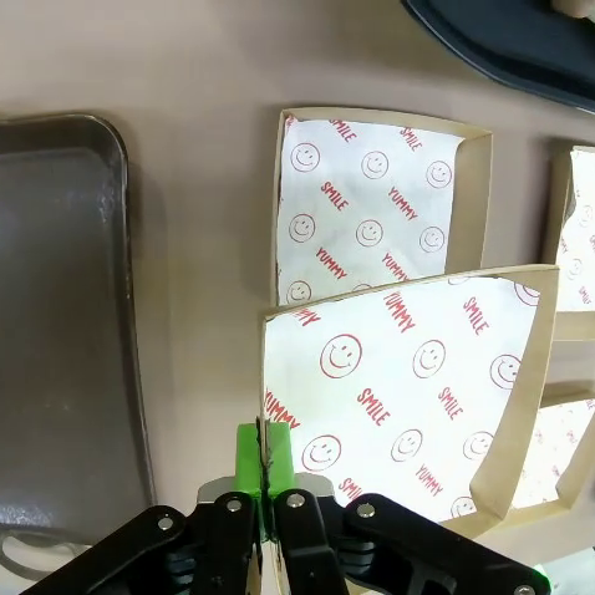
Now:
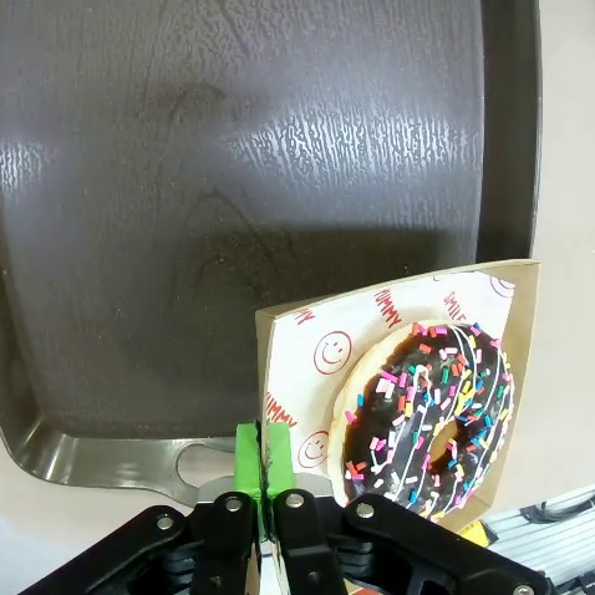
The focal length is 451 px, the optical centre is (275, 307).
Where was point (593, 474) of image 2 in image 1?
out of view
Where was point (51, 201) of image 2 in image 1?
out of view
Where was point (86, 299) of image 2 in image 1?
out of view
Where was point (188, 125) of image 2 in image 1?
out of view
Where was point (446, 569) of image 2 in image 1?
on the gripper
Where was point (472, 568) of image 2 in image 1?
on the gripper
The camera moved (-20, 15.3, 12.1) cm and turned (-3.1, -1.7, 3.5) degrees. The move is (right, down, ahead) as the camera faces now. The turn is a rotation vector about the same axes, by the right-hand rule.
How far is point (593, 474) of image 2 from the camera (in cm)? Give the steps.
In image 1: out of view, so can't triangulate
Estimated depth ≈ 32.2 cm
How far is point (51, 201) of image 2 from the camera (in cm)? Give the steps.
In image 1: out of view, so can't triangulate
Estimated depth ≈ 19.7 cm
